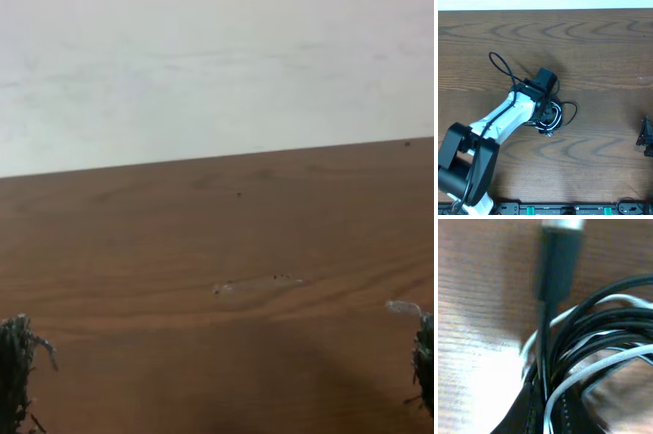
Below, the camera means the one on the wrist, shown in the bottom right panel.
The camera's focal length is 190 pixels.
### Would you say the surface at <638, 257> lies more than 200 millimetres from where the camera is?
No

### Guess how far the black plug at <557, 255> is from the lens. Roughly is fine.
95 millimetres

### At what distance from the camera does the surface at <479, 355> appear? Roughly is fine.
118 millimetres

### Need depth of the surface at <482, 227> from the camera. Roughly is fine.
98 millimetres

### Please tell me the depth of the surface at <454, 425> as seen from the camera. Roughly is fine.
132 millimetres

